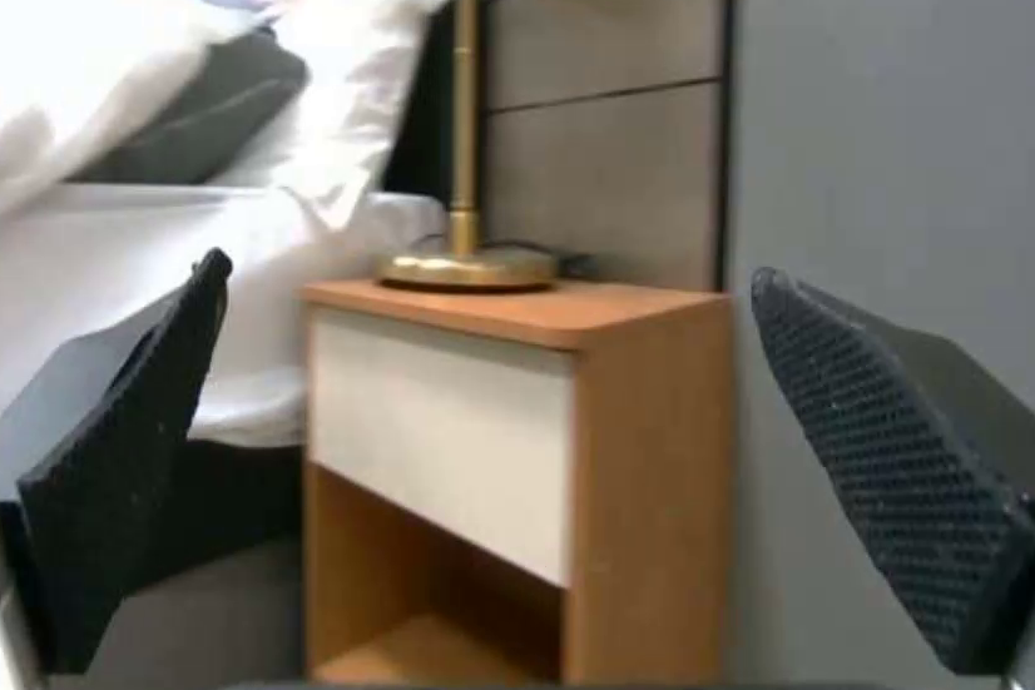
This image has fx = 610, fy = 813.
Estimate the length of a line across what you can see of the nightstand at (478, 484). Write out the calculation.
Physical size ~ 48.3 cm
Edges: (306, 484), (729, 484)
Apparent size = 729 - 306 = 423 px
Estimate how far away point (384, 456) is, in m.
0.602
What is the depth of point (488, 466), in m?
0.510
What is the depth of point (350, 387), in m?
0.635
